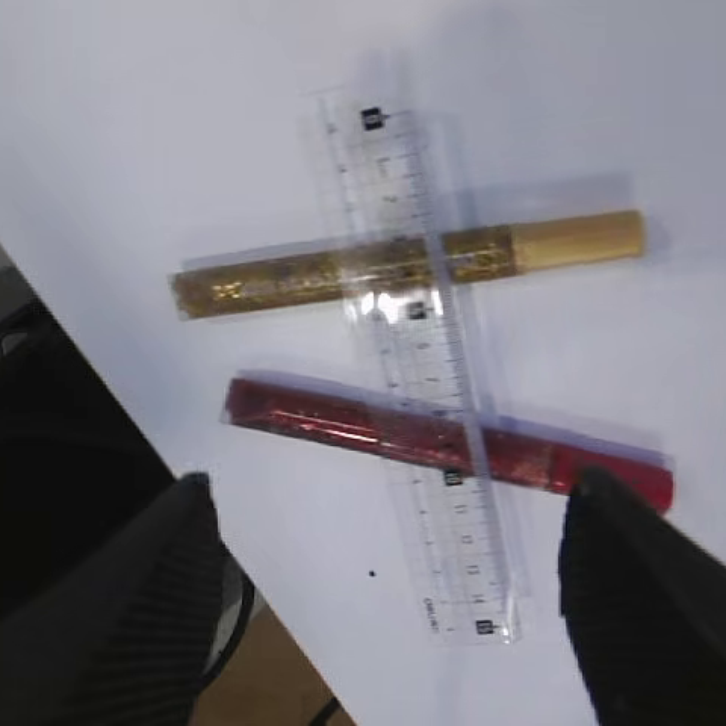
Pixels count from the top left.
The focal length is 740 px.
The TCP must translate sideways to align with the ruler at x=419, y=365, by 0.4 inches to the right.
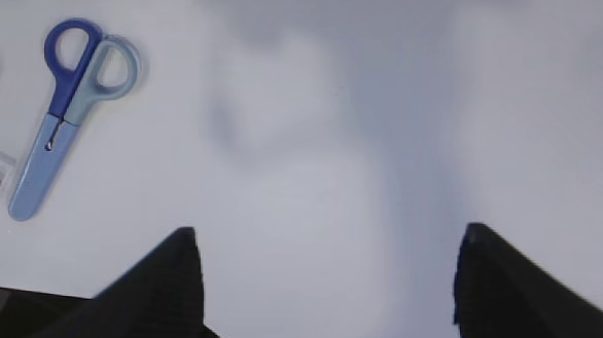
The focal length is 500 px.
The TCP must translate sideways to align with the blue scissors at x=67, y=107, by 5.6 inches to the left.
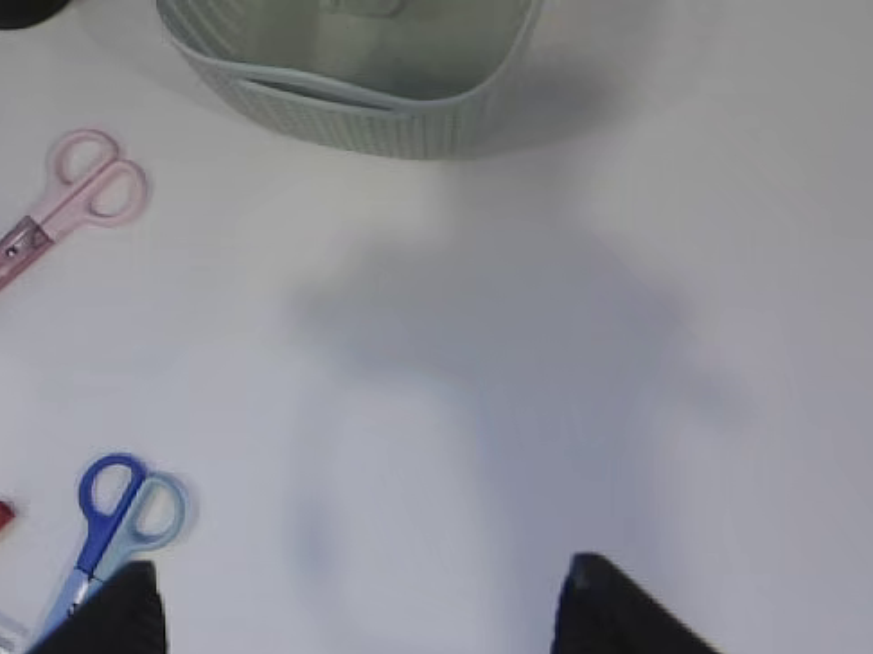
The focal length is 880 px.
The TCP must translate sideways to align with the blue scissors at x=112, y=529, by 4.2 inches to the left.
